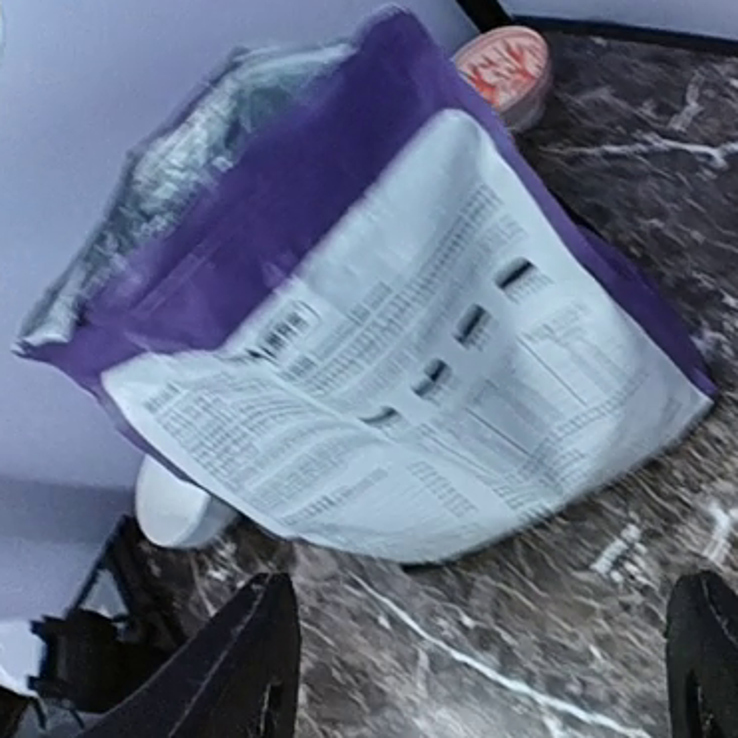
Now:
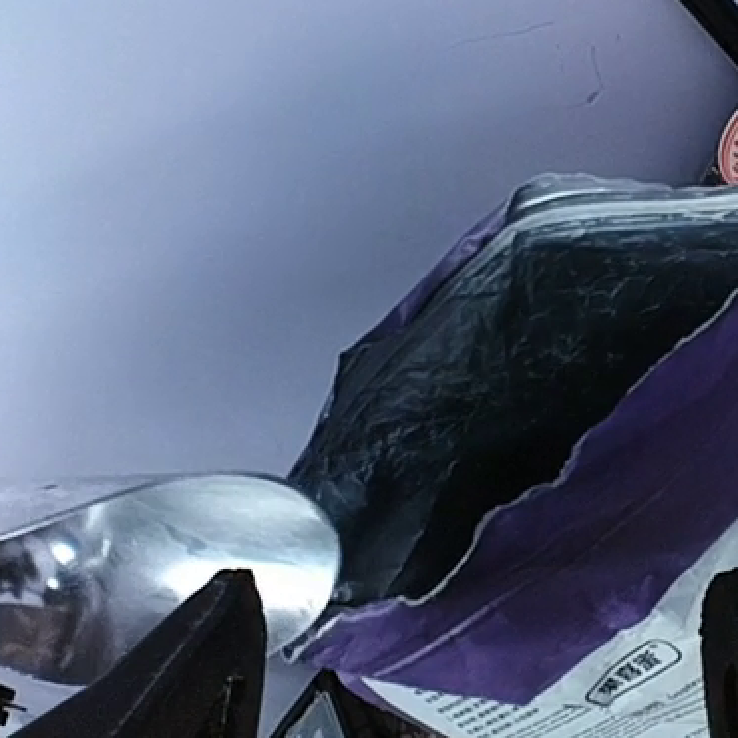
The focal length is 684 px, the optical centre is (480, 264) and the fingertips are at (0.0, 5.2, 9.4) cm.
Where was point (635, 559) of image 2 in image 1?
[278, 235]
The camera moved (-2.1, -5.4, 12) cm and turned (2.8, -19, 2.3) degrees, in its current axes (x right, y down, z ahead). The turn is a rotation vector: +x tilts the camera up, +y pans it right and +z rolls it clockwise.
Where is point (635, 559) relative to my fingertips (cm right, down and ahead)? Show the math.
In image 1: (278, 235)
Lens distortion: too large to triangulate
Estimated depth ~ 10.7 cm
Right of the camera ~ 2.7 cm
Down from the camera ~ 5.0 cm
From the fingertips = (right, down, depth) - fingertips = (2.7, 5.0, 10.7) - (0.0, 5.2, 9.4) = (2.7, -0.2, 1.3) cm
Between the fingers? maybe
